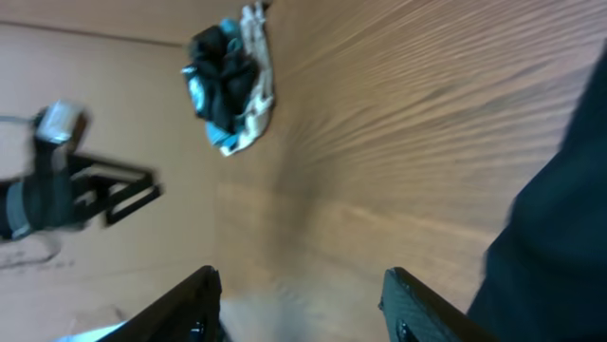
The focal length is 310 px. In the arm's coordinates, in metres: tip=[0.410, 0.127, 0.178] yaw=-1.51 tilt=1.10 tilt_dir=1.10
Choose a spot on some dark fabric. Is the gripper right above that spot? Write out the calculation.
Dark fabric: at (541, 300)
Where the gripper would land: (564, 232)
Error right in the picture: about -0.013 m
Error up in the picture: about -0.047 m
Picture right, in the arm's axes = (cos(yaw), sin(yaw)) = (cos(-1.51), sin(-1.51)) = (0.061, -0.998)
Picture up, in the arm's axes = (-sin(yaw), cos(yaw)) = (0.998, 0.061)
Move = error right * picture right + error up * picture up = -0.013 * (0.061, -0.998) + (-0.047) * (0.998, 0.061) = (-0.048, 0.010) m
New position = tip + move = (0.410, 0.127) + (-0.048, 0.010) = (0.362, 0.137) m
Distance to move = sqrt((-0.048)^2 + 0.010^2) = 0.049 m
Lined up (within 0.02 m)? 0.049 >= 0.02, so no
